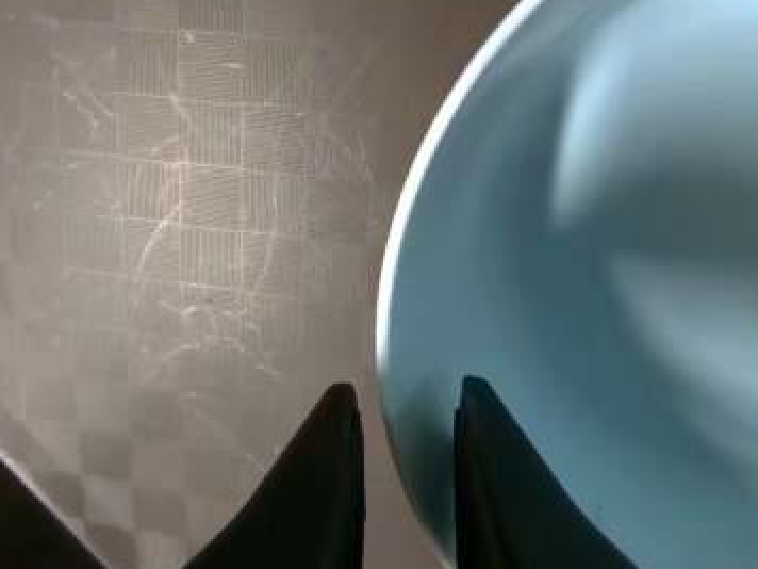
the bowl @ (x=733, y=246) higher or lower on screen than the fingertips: higher
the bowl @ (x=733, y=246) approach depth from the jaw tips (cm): 3.1
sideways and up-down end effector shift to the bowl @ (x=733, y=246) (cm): right by 5.8 and up by 1.3
